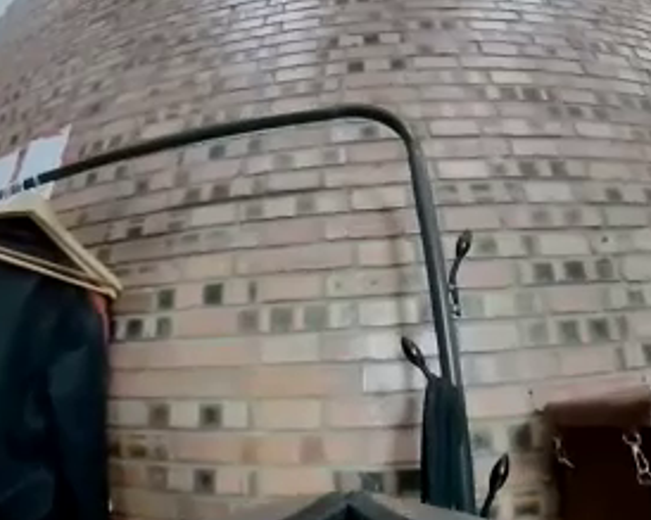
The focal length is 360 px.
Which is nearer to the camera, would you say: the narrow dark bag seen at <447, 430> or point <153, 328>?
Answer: narrow dark bag seen at <447, 430>
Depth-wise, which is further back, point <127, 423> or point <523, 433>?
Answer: point <127, 423>
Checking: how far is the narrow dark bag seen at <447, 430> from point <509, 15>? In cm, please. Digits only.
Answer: 126.1
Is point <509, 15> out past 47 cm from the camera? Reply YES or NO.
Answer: YES
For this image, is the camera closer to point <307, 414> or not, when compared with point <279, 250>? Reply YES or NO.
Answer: YES
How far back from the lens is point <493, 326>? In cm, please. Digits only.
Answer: 62.4
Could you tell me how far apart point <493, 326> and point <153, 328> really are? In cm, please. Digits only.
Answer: 69.0
